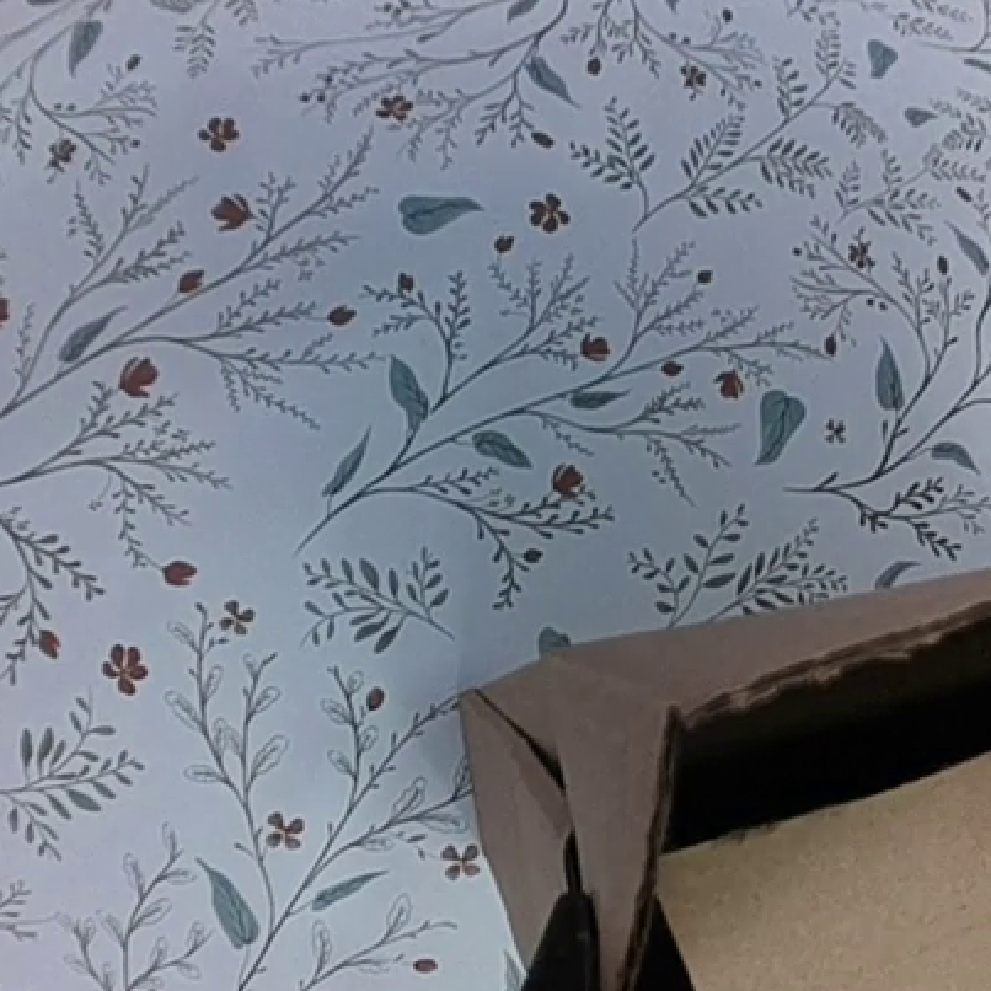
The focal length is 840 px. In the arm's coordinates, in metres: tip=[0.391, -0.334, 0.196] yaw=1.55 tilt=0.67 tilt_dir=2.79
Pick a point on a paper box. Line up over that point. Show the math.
Paper box: at (839, 837)
Going straight down, the gripper lands at: (471, 763)
Offset right in the image ≈ 0.036 m
Offset up in the image ≈ 0.008 m, ignoring height (the point only appears below the landing spot because of the viewpoint)
Image right, in the arm's axes = (cos(yaw), sin(yaw)) = (cos(1.55), sin(1.55)) = (0.021, 1.000)
Image up, in the arm's axes = (-sin(yaw), cos(yaw)) = (-1.000, 0.021)
Move = offset right × image right + offset up × image up = 0.036 × (0.021, 1.000) + 0.008 × (-1.000, 0.021) = (-0.007, 0.036) m
Target = tip + move = (0.391, -0.334) + (-0.007, 0.036) = (0.384, -0.298) m
Distance to move = √((-0.007)² + 0.036²) = 0.037 m
Lined up already (within 0.02 m)? 0.037 ≥ 0.02, so no
